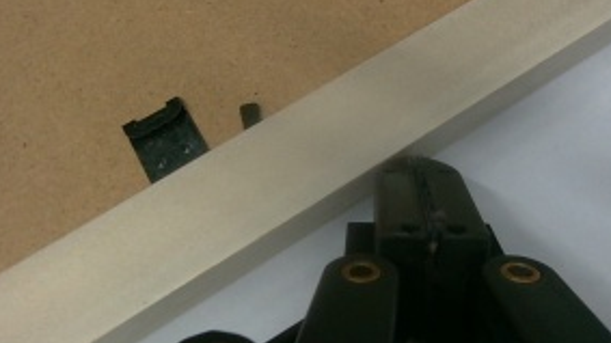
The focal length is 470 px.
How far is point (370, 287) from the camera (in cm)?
6.7
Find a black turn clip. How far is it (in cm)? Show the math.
Location: (163, 139)
Endpoints: (136, 155), (194, 123)
Apparent size = √((194 − 136)² + (155 − 123)²) = 66 px
Actual size ≈ 1.6 cm
Depth = focal length × actual size / apparent size = 470 × 1.6 / 66 = 11.4 cm
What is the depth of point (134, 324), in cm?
9.3
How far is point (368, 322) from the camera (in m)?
0.060
